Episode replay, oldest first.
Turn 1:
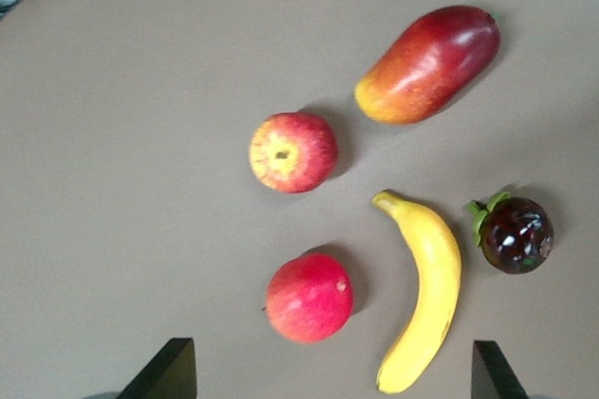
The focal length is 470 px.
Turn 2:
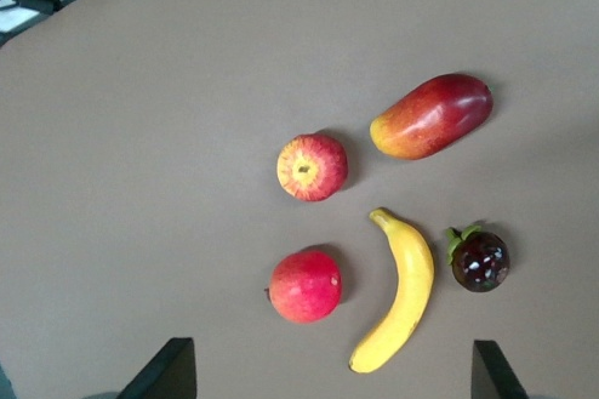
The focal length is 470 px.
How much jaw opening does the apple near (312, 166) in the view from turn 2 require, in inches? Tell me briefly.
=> Around 2.8 inches across.
